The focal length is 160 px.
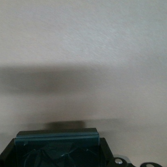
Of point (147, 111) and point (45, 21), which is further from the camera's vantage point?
point (147, 111)

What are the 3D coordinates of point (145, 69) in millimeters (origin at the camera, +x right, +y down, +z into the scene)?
(64, -14, 169)

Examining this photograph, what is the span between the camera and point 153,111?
0.579ft

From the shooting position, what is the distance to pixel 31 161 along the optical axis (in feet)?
0.429

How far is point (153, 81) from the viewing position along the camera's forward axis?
6.75 inches

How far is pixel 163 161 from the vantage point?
0.615ft

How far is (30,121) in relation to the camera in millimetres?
164

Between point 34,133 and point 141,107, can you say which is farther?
point 141,107

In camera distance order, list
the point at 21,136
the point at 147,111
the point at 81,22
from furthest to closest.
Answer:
the point at 147,111 → the point at 81,22 → the point at 21,136

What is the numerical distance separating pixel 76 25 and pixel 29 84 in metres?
0.076

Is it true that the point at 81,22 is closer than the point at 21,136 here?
No

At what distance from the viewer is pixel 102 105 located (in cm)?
17.0

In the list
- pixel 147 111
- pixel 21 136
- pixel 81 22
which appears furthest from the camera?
pixel 147 111

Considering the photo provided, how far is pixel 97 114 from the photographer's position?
171 millimetres

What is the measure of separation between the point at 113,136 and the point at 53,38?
0.401ft

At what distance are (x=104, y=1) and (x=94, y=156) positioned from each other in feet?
0.470

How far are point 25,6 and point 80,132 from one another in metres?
0.129

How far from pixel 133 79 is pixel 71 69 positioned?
0.066 m

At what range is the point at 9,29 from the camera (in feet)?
0.486

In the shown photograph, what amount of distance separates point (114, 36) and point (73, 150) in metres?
0.115

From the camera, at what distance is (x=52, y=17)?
0.495ft

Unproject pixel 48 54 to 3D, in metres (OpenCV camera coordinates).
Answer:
(-0.035, -0.029, 0.156)

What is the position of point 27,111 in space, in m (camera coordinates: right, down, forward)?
(-0.059, 0.030, 0.162)
